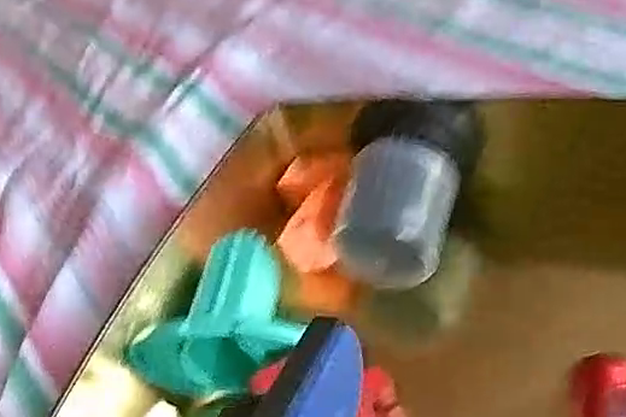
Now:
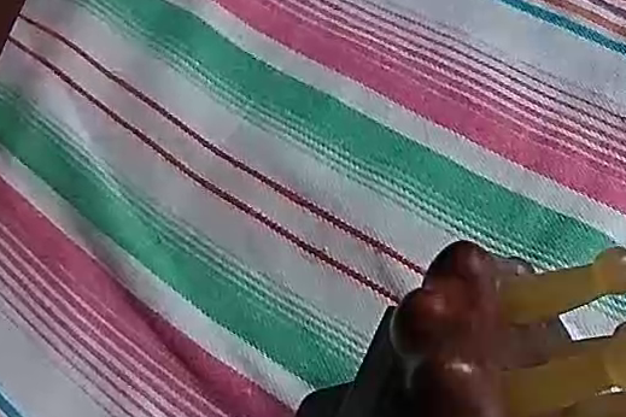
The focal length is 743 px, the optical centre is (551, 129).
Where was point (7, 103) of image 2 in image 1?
out of view
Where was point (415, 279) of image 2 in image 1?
out of view
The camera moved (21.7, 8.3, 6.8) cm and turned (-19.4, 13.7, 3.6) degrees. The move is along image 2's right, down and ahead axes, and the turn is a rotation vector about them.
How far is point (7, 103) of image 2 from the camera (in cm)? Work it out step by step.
Match in image 1: out of view, so can't triangulate
Depth ≈ 15.5 cm
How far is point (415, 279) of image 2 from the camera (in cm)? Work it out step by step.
Match in image 1: out of view, so can't triangulate
Depth ≈ 14.7 cm
